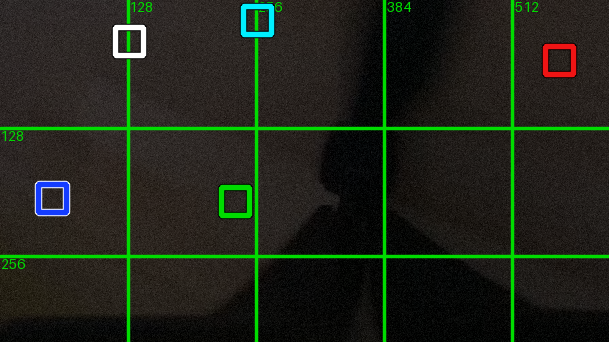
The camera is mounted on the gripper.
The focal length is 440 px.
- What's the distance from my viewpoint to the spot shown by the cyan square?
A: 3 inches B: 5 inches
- B
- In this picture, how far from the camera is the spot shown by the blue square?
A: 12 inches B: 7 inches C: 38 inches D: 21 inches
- B
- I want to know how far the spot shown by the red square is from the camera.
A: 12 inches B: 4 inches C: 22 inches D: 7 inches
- B
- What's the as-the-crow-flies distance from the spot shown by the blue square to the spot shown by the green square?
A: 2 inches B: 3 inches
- B
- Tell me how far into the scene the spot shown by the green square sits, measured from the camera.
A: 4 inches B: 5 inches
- B
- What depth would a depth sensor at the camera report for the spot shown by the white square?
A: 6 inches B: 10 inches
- A
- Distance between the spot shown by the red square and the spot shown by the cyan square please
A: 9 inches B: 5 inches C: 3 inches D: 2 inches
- C
